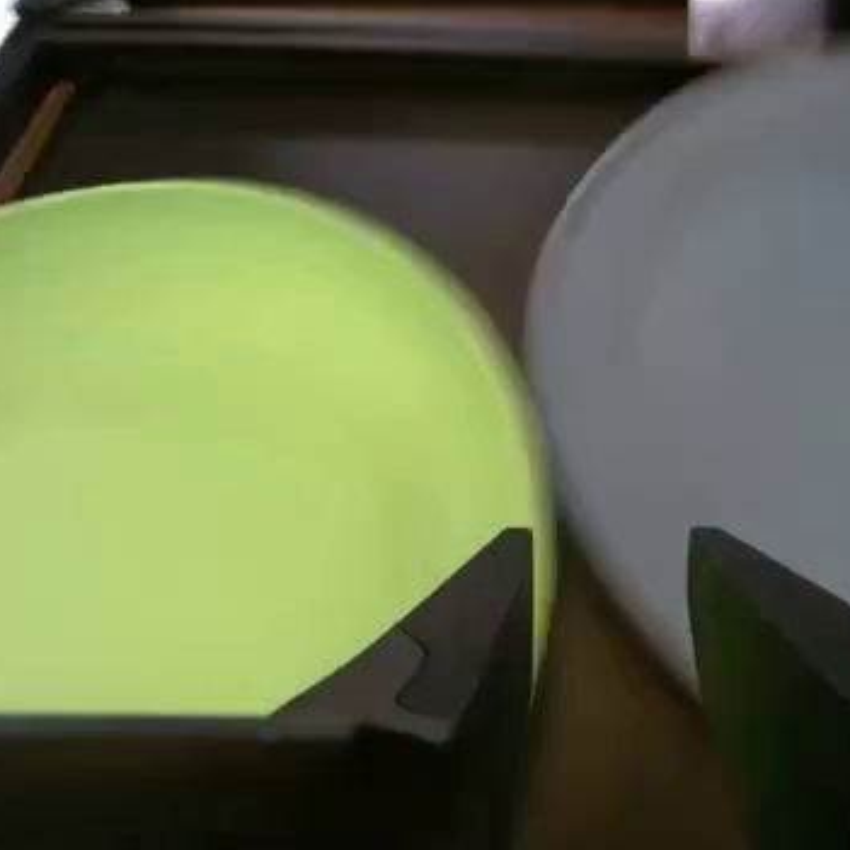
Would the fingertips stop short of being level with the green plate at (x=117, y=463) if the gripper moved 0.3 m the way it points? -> no
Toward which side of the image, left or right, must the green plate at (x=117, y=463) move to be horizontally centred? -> right
